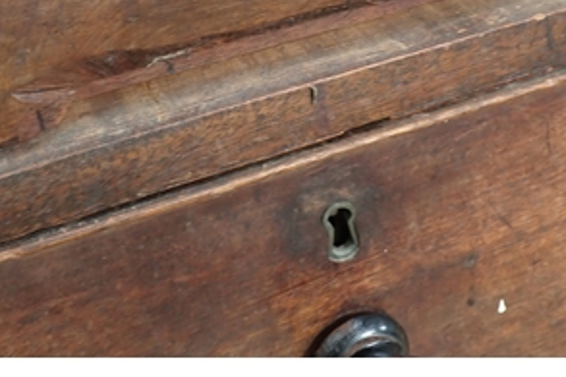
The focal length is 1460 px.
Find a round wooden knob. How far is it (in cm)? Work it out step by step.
Location: (364, 339)
Edges: (319, 343), (404, 335)
Span in the image = √((404 - 319)² + (343 - 335)²) = 85 px
Physical span ≈ 3.1 cm
Distance = focal length × physical span / span in the image = 1460 × 3.1 / 85 = 53.2 cm
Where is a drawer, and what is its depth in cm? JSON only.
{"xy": [424, 240], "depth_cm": 54.2}
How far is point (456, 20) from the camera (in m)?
0.530
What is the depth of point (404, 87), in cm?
51.8
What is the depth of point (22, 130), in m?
0.482
